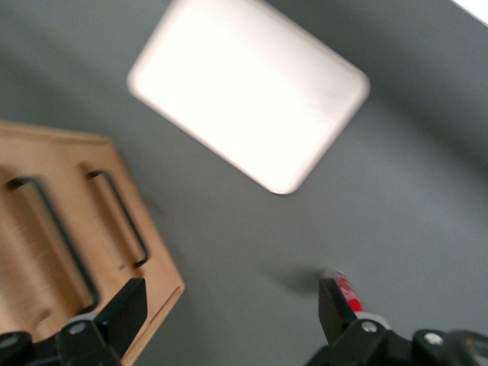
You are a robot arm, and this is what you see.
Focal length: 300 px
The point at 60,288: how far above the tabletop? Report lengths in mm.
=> 278 mm
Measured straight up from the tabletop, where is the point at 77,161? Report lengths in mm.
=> 139 mm
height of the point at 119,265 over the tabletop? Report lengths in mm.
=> 167 mm
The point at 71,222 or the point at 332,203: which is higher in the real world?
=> the point at 71,222
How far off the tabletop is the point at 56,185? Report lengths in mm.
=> 207 mm
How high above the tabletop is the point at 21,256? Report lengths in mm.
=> 296 mm
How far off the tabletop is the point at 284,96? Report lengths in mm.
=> 0 mm
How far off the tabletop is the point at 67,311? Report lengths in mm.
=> 282 mm
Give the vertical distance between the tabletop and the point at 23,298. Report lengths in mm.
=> 315 mm
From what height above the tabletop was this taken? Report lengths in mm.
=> 573 mm
